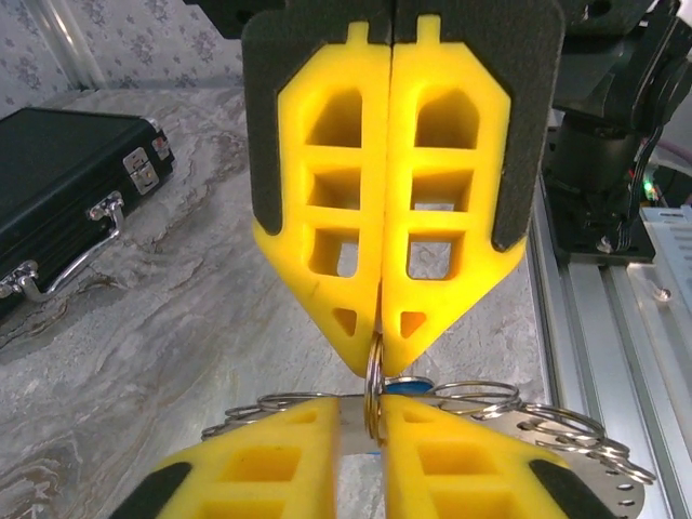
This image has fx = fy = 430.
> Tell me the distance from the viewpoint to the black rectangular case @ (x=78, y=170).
36.4 cm
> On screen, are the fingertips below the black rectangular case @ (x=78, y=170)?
Yes
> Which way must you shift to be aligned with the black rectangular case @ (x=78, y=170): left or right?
Left
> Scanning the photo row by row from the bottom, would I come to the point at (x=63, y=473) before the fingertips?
Yes
